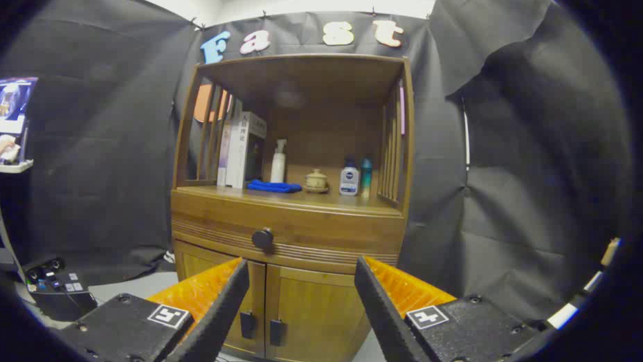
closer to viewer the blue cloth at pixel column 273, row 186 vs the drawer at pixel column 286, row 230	the drawer
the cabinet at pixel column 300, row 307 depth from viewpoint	17.7 inches
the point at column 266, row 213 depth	17.7 inches
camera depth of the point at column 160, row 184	43.5 inches
